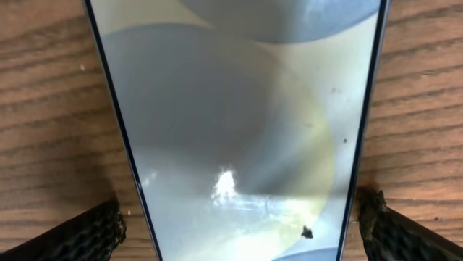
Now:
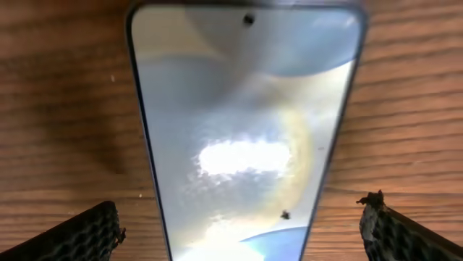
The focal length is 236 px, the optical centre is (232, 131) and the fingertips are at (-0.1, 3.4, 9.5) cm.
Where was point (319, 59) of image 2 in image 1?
[333, 15]
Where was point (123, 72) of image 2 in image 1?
[93, 57]
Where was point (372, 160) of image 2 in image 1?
[416, 157]
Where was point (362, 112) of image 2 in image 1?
[398, 92]
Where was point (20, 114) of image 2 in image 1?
out of view
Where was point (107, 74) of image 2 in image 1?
[75, 62]
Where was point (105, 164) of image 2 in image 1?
[83, 174]
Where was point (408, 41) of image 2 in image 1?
out of view
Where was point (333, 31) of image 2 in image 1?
out of view
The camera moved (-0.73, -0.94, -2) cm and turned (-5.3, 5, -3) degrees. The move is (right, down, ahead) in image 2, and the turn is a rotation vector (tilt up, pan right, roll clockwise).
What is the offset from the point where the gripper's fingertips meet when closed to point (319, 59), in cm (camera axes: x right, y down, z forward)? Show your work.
Same point in image 1: (333, 15)
Lens distortion: small
With the camera's turn undone = (333, 15) rotated by (5.3, -5, 3) degrees = (320, -4)
Parallax in y = -4 - 59 = -63 px
Pixels from centre = -4 - 131 = -135 px
Depth = (focal length * move down - pixels from centre * move ahead) / parallax = (236 * (-0.94) - (-135) * (-2)) / (-63) = (-221.84 - 270) / (-63) = -491.84 / (-63) = 7.8 cm
Right of the camera = (x - centre x) * depth / focal length = (319 - 232) * 7.8 / 236 = 2.9 cm
Down from the camera = (y - centre y) * depth / focal length = (59 - 131) * 7.8 / 236 = -2.4 cm
From the fingertips = (right, down, depth) - fingertips = (2.9, -2.4, 7.8) - (-0.1, 3.4, 9.5) = (3.0, -5.8, -1.7) cm
Between the fingers? no
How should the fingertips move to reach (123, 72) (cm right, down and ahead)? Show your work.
Same point in image 1: (93, 57)
Lens distortion: small
With the camera's turn undone = (93, 57) rotated by (5.3, -5, 3) degrees = (63, 18)
Parallax in x = 63 - 123 = -60 px
Pixels from centre = 63 - 232 = -169 px
Depth = (focal length * move right - pixels from centre * move ahead) / parallax = (236 * (-0.73) - (-169) * (-2)) / (-60) = (-172.28 - 338) / (-60) = -510.28 / (-60) = 8.5 cm
Right of the camera = (x - centre x) * depth / focal length = (123 - 232) * 8.5 / 236 = -3.9 cm
Down from the camera = (y - centre y) * depth / focal length = (72 - 131) * 8.5 / 236 = -2.1 cm
From the fingertips = (right, down, depth) - fingertips = (-3.9, -2.1, 8.5) - (-0.1, 3.4, 9.5) = (-3.8, -5.5, -1.0) cm
Between the fingers? no
